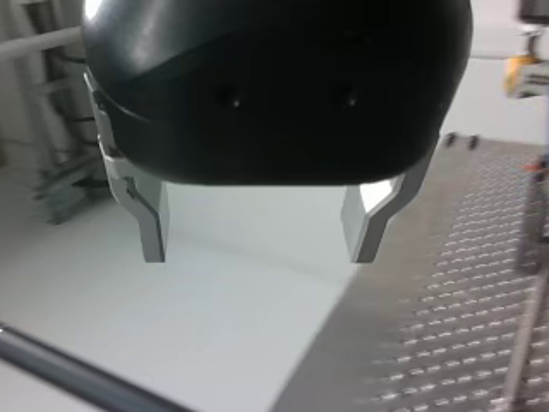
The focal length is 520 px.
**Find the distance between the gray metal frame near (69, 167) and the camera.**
201.5 centimetres.

